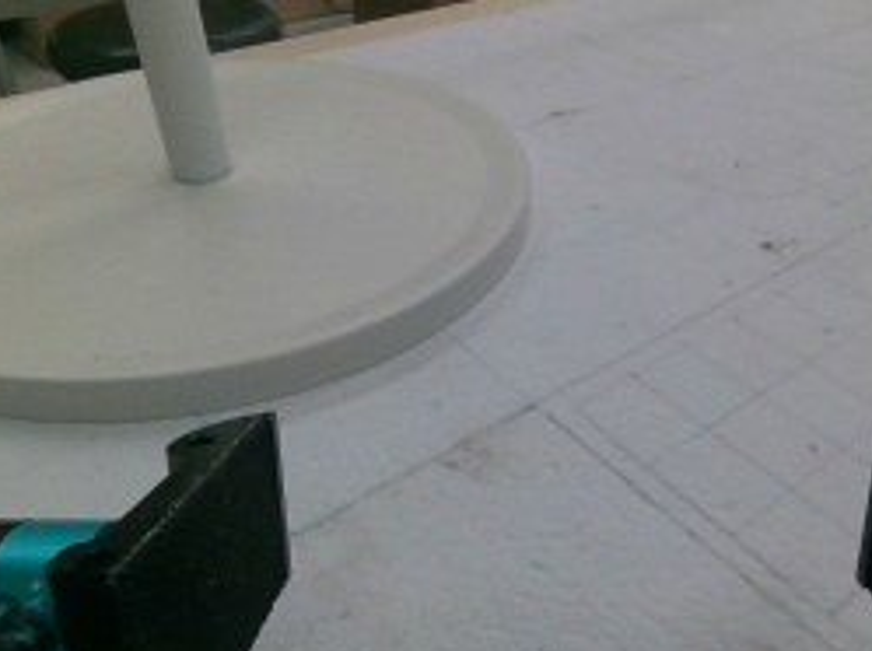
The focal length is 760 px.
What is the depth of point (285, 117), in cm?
27.9
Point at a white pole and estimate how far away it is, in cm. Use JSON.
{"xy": [183, 78], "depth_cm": 22.0}
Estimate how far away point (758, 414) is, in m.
0.183
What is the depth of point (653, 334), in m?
0.205
